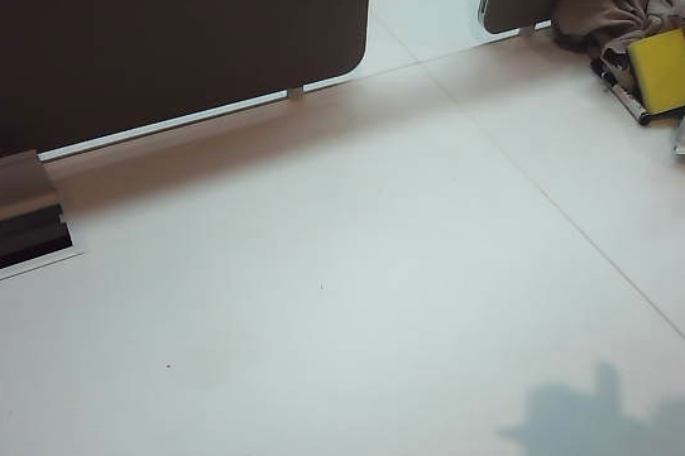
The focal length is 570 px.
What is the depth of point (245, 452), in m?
0.492
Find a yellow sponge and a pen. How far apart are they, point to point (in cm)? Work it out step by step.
Yellow sponge: at (661, 60), depth ~ 79.6 cm
Pen: at (627, 100), depth ~ 83.6 cm
Difference across the image ~ 5.4 cm
Depth difference = 83.6 - 79.6 = 4.0 cm
Straight-line distance = sqrt(difference across the image**2 + depth difference**2) = sqrt(5.4**2 + 4.0**2) = 6.7 cm
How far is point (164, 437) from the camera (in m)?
0.496
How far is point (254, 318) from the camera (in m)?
0.575
